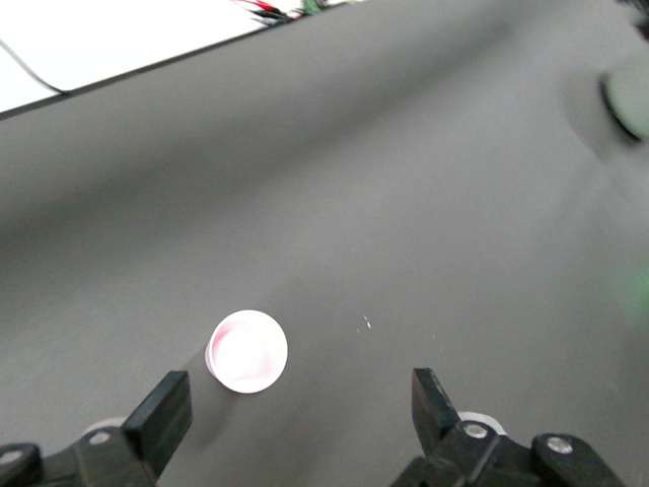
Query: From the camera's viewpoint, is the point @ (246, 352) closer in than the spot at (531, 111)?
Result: yes
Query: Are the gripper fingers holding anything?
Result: No, they're empty.
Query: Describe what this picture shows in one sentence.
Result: A robot's two black gripper fingers reach in from the bottom edge over a plain grey surface with a round white object on it, while some wires and a pale round object show near the top and right edges.
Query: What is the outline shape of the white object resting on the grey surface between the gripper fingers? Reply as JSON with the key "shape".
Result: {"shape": "round"}
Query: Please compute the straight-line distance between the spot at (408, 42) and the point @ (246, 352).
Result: The spot at (408, 42) and the point @ (246, 352) are 26 inches apart.
